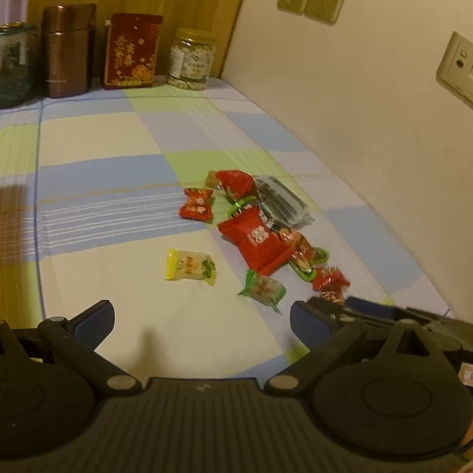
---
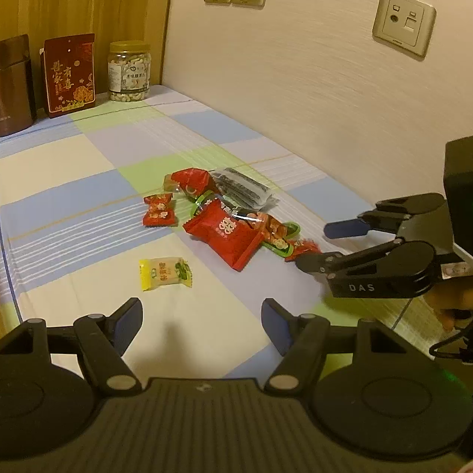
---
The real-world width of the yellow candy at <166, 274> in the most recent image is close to 0.9 in.
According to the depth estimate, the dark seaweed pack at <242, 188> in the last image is 12.7 in from the camera.
